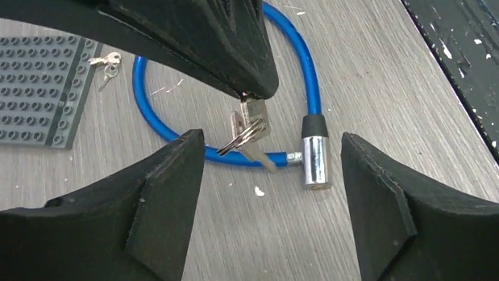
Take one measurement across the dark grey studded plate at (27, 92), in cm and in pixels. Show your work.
True span ≈ 12.5 cm
Opposite edges: (9, 144), (40, 37)
Apparent span = sqrt((40 - 9)^2 + (144 - 37)^2) = 111 px
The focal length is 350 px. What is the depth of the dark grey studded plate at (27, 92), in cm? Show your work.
Depth = focal length * true span / apparent span = 350 * 12.5 / 111 = 39.4 cm
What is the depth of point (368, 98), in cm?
31.7
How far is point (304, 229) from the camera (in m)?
0.287
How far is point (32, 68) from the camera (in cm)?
38.9
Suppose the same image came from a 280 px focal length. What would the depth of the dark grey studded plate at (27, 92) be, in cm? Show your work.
Depth = focal length * true span / apparent span = 280 * 12.5 / 111 = 31.5 cm
